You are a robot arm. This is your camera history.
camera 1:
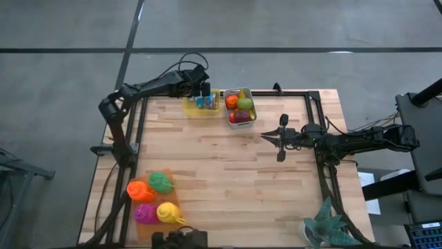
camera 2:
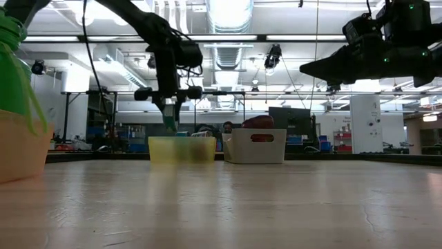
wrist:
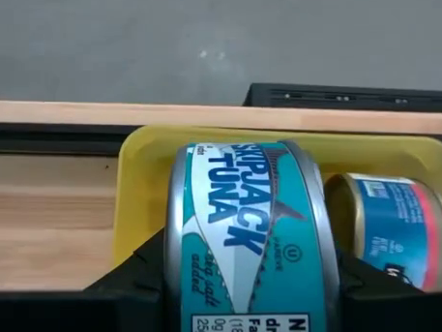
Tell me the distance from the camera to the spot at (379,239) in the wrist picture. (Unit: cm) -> 14.7
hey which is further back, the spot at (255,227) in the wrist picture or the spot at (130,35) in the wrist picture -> spot at (130,35) in the wrist picture
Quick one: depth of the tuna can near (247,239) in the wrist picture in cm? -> 6.3
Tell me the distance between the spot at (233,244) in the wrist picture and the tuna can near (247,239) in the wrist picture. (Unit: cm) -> 0.3
